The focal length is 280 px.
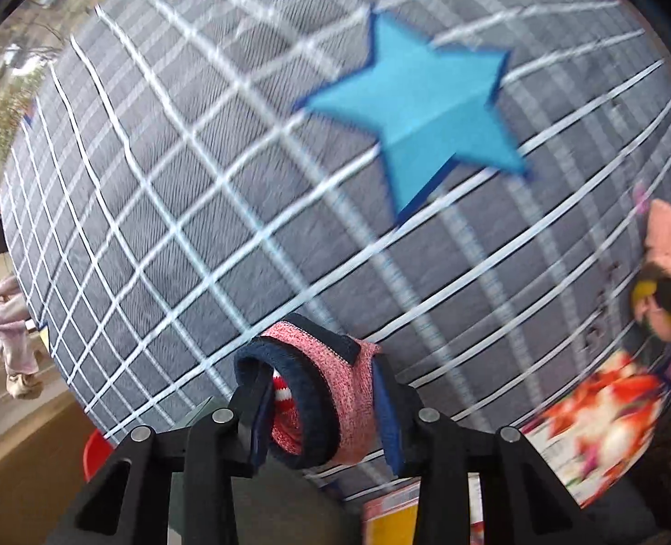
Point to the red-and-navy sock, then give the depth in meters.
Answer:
[318,405], 0.088 meters

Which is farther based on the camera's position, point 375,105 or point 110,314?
point 110,314

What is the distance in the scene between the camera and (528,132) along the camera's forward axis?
0.126m

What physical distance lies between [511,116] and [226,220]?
0.613ft

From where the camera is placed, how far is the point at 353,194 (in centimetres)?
15.0

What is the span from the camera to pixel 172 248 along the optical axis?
0.169 m

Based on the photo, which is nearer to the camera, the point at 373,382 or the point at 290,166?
the point at 373,382

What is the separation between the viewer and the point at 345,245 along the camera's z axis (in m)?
0.155

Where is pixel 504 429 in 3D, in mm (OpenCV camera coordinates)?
(52, 46, 64)

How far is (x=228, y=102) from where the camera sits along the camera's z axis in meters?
0.146

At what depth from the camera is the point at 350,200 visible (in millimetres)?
150

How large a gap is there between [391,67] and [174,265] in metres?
0.189

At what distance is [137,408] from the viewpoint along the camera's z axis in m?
0.209

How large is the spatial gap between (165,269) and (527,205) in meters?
0.238

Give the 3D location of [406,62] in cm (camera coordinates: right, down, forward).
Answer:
(4.3, -12.6, 13.0)

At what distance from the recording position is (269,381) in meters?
0.096

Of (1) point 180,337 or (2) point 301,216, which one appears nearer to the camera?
(2) point 301,216

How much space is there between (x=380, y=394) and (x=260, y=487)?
0.476ft
